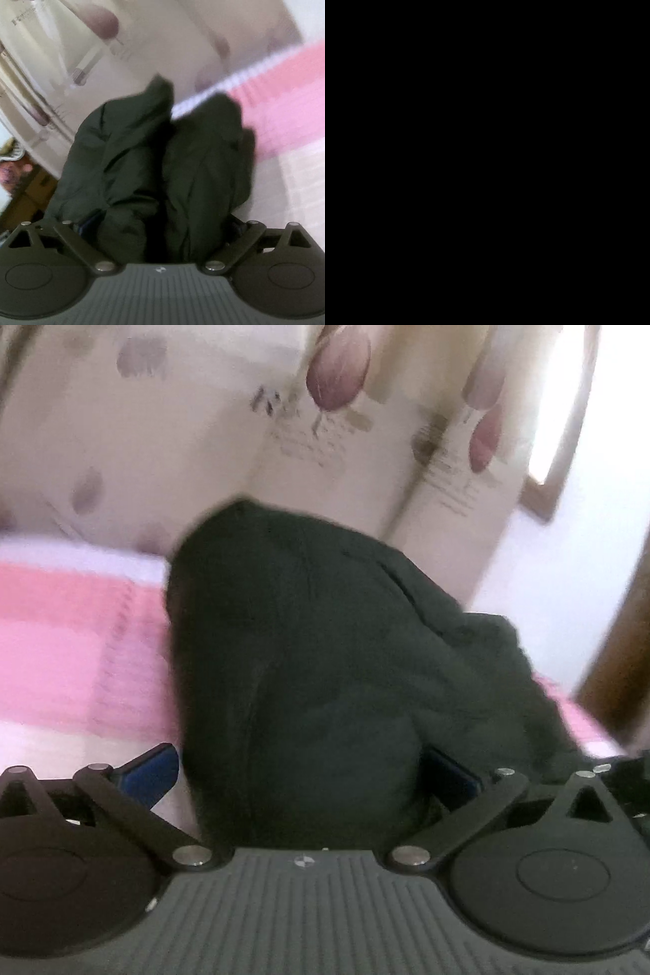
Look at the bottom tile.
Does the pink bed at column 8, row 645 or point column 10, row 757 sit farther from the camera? the pink bed at column 8, row 645
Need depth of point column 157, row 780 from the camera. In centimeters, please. 11.0 cm
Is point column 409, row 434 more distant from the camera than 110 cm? no
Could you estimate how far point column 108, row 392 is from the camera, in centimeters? 36.9 cm
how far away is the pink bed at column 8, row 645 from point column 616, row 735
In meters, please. 1.705 m
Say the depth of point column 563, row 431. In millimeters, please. 572 mm
